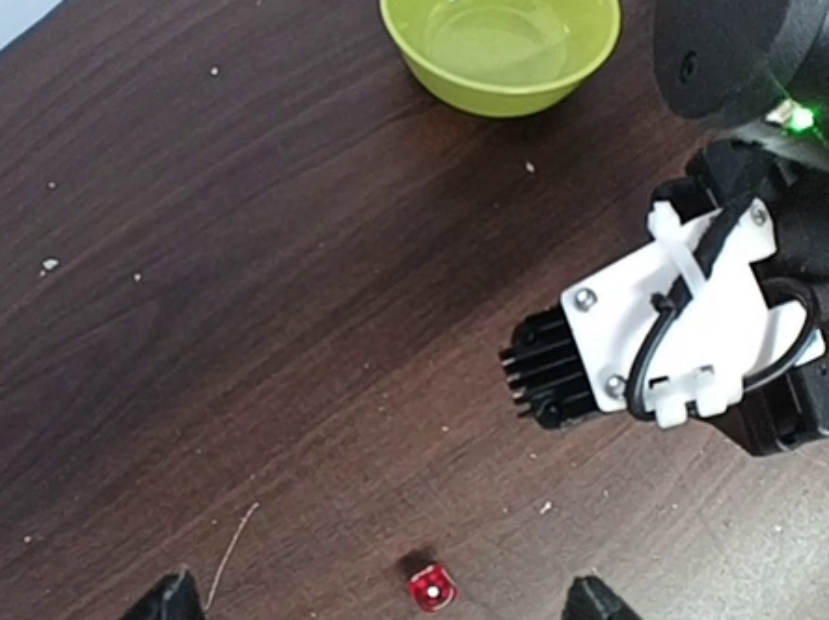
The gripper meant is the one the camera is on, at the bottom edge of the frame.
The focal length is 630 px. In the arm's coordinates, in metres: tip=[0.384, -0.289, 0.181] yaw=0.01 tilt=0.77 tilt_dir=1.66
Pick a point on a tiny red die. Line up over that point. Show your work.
Tiny red die: pixel (429, 587)
Spot straight below the gripper: (409, 544)
Gap right in the picture ~ 0.008 m
Gap up in the picture ~ -0.018 m
Picture right, in the arm's axes = (cos(yaw), sin(yaw)) = (cos(0.01), sin(0.01)) = (1.000, 0.010)
Picture up, in the arm's axes = (-sin(yaw), cos(yaw)) = (-0.010, 1.000)
Move = gap right * picture right + gap up * picture up = 0.008 * (1.000, 0.010) + (-0.018) * (-0.010, 1.000) = (0.008, -0.018) m
New position = tip + move = (0.384, -0.289) + (0.008, -0.018) = (0.392, -0.307) m
Distance to move = sqrt(0.008**2 + (-0.018)**2) = 0.01970 m
Lined up to begin with (within 0.02 m)? 0.01970 < 0.02, so yes
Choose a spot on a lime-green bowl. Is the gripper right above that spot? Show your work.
Lime-green bowl: pixel (500, 13)
Spot straight below the gripper: (409, 544)
Gap right in the picture ~ 0.055 m
Gap up in the picture ~ 0.262 m
Picture right, in the arm's axes = (cos(yaw), sin(yaw)) = (cos(0.01), sin(0.01)) = (1.000, 0.010)
Picture up, in the arm's axes = (-sin(yaw), cos(yaw)) = (-0.010, 1.000)
Move = gap right * picture right + gap up * picture up = 0.055 * (1.000, 0.010) + 0.262 * (-0.010, 1.000) = (0.052, 0.263) m
New position = tip + move = (0.384, -0.289) + (0.052, 0.263) = (0.436, -0.026) m
Distance to move = sqrt(0.052**2 + 0.263**2) = 0.268 m
Lined up (within 0.02 m)? 0.268 >= 0.02, so no
